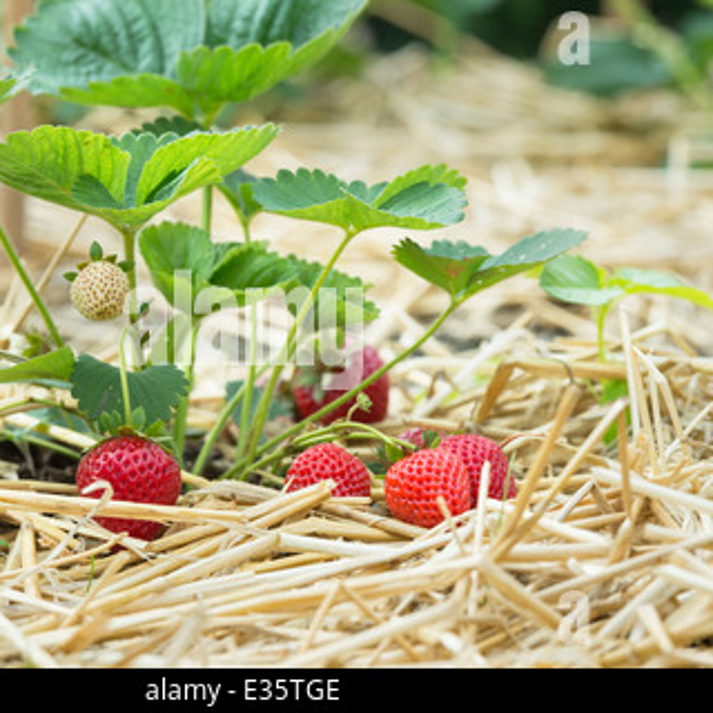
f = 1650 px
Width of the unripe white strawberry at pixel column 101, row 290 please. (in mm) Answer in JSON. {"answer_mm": 19}
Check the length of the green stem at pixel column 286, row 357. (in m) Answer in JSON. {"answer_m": 0.09}
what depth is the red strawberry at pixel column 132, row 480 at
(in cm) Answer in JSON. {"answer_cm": 51}
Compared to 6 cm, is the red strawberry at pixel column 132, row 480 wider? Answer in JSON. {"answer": false}
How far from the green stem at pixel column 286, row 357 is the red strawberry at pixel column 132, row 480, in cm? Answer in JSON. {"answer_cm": 7}
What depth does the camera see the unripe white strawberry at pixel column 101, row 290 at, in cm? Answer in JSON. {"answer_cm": 51}
